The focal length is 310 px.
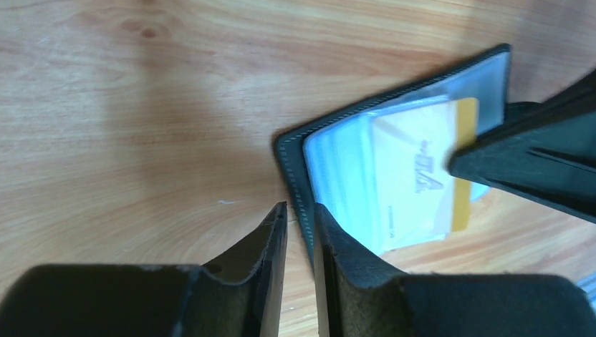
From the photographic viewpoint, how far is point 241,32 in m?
0.119

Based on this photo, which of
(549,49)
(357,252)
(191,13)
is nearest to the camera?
(357,252)

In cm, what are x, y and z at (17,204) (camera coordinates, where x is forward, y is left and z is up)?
(10.8, 9.8, -1.3)

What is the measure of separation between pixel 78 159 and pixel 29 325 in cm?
10.0

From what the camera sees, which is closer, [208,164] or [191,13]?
[191,13]

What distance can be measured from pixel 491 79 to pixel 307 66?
0.398ft

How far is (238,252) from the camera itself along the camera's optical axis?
0.279 ft

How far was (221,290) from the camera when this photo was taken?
0.039 meters

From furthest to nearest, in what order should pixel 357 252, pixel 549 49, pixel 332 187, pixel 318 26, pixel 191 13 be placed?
pixel 549 49, pixel 332 187, pixel 318 26, pixel 191 13, pixel 357 252

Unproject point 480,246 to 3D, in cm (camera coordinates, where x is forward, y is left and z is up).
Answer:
(26.5, -15.9, -6.8)

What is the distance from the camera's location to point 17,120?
100 millimetres

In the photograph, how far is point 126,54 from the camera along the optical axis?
10.6 cm

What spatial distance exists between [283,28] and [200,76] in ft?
0.126

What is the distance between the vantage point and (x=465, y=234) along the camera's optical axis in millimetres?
247

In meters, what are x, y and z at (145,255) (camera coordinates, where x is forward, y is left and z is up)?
(0.135, 0.067, -0.038)

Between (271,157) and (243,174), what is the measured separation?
15mm

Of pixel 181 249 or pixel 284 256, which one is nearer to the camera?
pixel 284 256

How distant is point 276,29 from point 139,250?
11.0 cm

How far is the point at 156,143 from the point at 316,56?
7.6cm

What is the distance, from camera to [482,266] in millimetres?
283

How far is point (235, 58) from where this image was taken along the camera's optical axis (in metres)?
0.122

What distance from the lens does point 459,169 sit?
161 mm
